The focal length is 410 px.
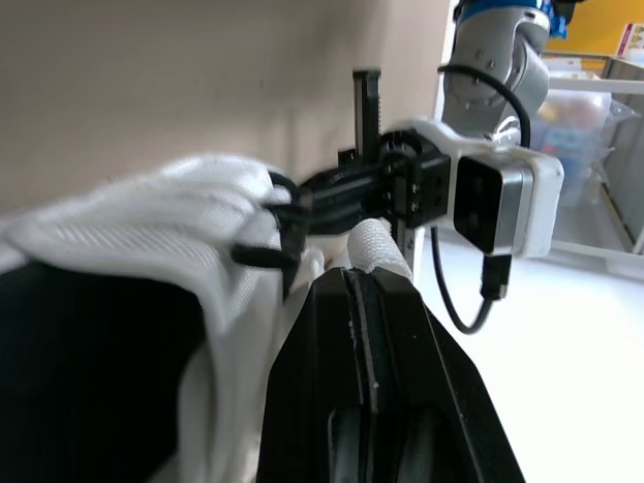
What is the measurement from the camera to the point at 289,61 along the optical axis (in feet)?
0.69

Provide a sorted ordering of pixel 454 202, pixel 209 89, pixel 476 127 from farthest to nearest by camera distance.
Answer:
pixel 476 127 → pixel 454 202 → pixel 209 89

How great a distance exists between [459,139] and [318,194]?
0.08 meters

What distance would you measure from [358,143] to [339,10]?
0.10m

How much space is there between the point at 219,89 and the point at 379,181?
8.9 centimetres

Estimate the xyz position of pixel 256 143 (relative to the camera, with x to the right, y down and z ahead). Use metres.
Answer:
(-0.032, -0.048, 0.200)

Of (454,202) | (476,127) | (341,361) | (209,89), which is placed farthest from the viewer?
(476,127)

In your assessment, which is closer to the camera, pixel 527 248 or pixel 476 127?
pixel 527 248

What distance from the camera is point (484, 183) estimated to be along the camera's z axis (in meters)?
0.18

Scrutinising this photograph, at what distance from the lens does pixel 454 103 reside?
0.895ft

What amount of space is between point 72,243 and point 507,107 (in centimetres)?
24.6

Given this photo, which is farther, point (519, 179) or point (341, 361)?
point (519, 179)

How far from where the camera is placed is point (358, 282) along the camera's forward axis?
0.08 meters

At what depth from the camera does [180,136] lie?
0.15 meters

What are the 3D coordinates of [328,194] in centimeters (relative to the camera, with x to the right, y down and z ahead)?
(0.3, -2.2, 19.1)

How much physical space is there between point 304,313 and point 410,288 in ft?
0.07

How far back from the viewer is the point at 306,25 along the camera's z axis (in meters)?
0.22

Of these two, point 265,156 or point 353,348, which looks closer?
point 353,348

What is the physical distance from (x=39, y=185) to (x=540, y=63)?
0.27 metres

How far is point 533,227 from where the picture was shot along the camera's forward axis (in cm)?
17.3

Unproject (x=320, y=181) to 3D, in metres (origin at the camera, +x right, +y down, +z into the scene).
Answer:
(0.000, -0.029, 0.198)

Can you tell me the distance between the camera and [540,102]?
0.27 metres

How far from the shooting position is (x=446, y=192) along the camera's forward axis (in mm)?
199
